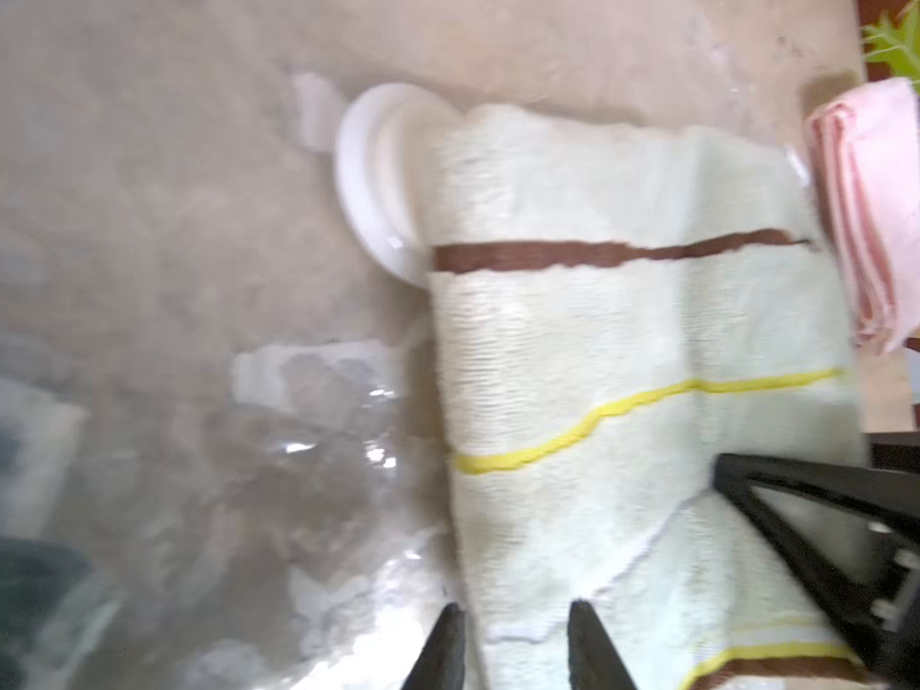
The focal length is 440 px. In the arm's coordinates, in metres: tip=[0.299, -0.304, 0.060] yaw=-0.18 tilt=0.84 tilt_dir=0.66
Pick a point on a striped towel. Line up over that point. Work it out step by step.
Striped towel: pixel (645, 335)
Going straight down, the gripper lands at: (430, 574)
Error right in the image ≈ 0.065 m
Error up in the image ≈ 0.072 m
Image right, in the arm's axes = (cos(yaw), sin(yaw)) = (cos(-0.18), sin(-0.18)) = (0.984, -0.179)
Image up, in the arm's axes = (-sin(yaw), cos(yaw)) = (0.179, 0.984)
Move = error right × image right + error up × image up = 0.065 × (0.984, -0.179) + 0.072 × (0.179, 0.984) = (0.077, 0.059) m
Target = tip + move = (0.299, -0.304) + (0.077, 0.059) = (0.376, -0.245) m
Distance to move = √(0.077² + 0.059²) = 0.097 m
Already lined up (within 0.02 m)? 0.097 ≥ 0.02, so no
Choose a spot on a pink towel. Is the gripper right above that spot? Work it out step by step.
Pink towel: pixel (865, 131)
Going straight down, the gripper lands at: (430, 574)
Error right in the image ≈ 0.326 m
Error up in the image ≈ 0.250 m
Image right, in the arm's axes = (cos(yaw), sin(yaw)) = (cos(-0.18), sin(-0.18)) = (0.984, -0.179)
Image up, in the arm's axes = (-sin(yaw), cos(yaw)) = (0.179, 0.984)
Move = error right × image right + error up × image up = 0.326 × (0.984, -0.179) + 0.250 × (0.179, 0.984) = (0.366, 0.188) m
Target = tip + move = (0.299, -0.304) + (0.366, 0.188) = (0.665, -0.116) m
Distance to move = √(0.366² + 0.188²) = 0.411 m
Lined up (within 0.02 m)? 0.411 ≥ 0.02, so no
